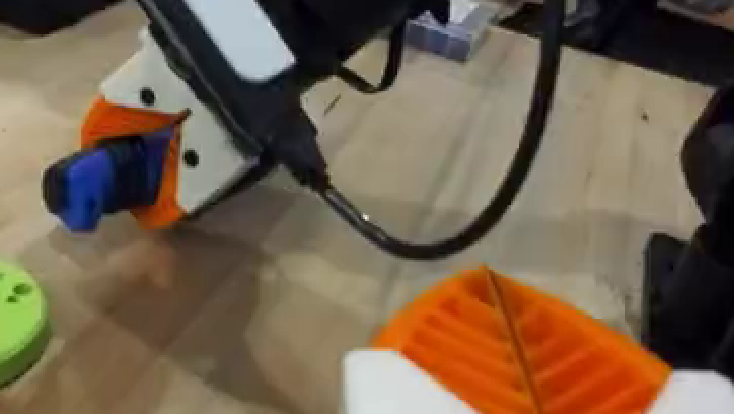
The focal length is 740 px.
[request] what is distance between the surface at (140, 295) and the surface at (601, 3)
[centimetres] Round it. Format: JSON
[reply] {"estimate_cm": 152}
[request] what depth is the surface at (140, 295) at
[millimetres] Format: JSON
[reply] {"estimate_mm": 411}
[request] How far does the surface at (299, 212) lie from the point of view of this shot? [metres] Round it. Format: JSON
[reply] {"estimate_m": 0.52}
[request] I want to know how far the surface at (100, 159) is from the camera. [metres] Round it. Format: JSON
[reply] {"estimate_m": 0.42}
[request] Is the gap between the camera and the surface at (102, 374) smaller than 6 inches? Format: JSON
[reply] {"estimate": false}
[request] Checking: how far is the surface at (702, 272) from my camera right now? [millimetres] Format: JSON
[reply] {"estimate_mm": 439}
